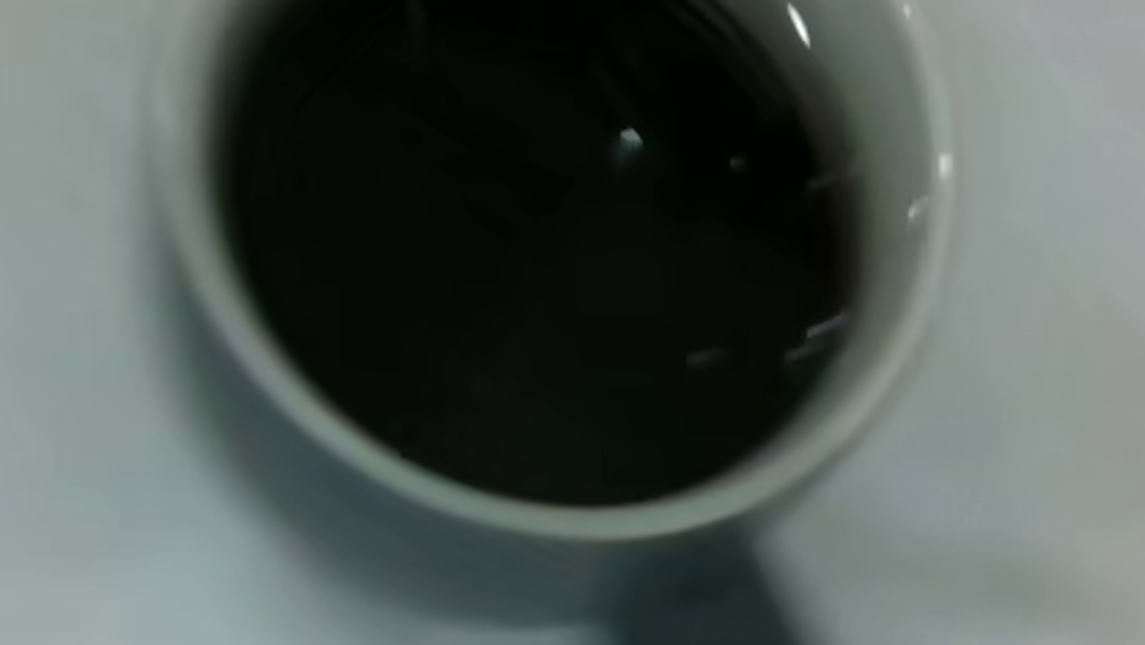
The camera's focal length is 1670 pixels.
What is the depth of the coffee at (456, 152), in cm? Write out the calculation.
Actual size ≈ 10.7 cm
Opposite edges: (265, 14), (801, 403)
Size in the image = √((801 - 265)² + (403 - 14)²) = 662 px
Distance = focal length · actual size / size in the image = 1670 · 10.7 / 662 = 27.0 cm
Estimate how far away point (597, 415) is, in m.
0.267
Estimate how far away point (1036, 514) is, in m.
0.263
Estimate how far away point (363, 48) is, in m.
0.274
